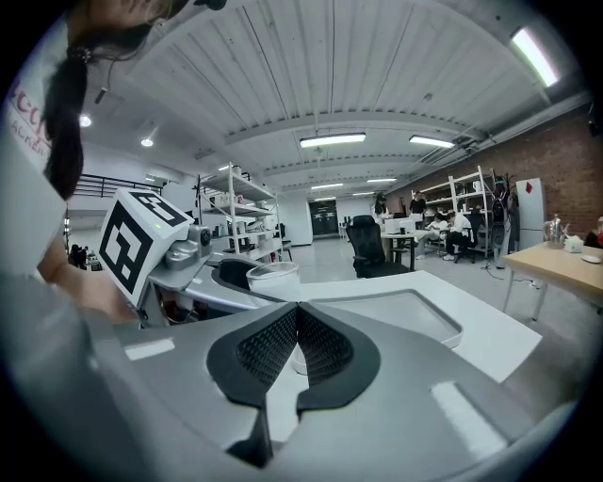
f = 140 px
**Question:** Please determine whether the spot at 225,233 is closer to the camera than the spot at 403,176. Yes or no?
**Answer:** yes

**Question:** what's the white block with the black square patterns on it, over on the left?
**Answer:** It's a cube with black-and-white fiducial markers printed on its faces.

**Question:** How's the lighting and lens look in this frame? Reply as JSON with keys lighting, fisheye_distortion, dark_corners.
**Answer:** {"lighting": "bright overhead indoor lights", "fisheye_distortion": true, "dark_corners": true}

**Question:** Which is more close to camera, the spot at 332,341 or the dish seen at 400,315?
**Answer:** the spot at 332,341

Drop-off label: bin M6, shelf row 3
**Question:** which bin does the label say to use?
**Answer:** The label says bin M6.

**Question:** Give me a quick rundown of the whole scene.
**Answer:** A gripper with dark textured fingers is over a white table that has a shallow tray and a clear container on it, with a person close by on the left. Behind that is a large open workspace with shelving, a black office chair, desks and a few people. There's a brick wall on the right and a ribbed white ceiling overhead.

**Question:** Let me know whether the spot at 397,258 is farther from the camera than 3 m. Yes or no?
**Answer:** no

